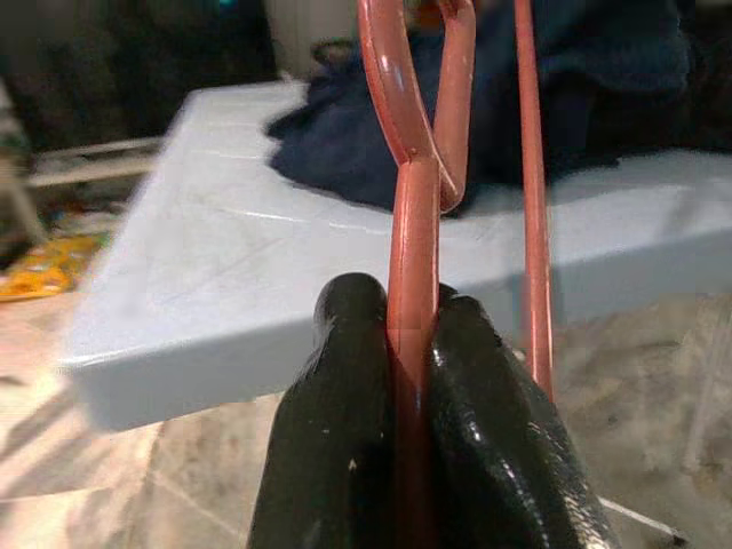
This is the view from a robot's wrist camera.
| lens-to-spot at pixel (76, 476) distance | 41.7 inches |
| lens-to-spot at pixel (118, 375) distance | 7.9 inches |
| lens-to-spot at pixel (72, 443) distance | 45.1 inches |
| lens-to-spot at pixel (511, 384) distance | 2.4 inches |
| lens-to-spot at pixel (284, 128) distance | 15.1 inches |
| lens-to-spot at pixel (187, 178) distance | 16.3 inches |
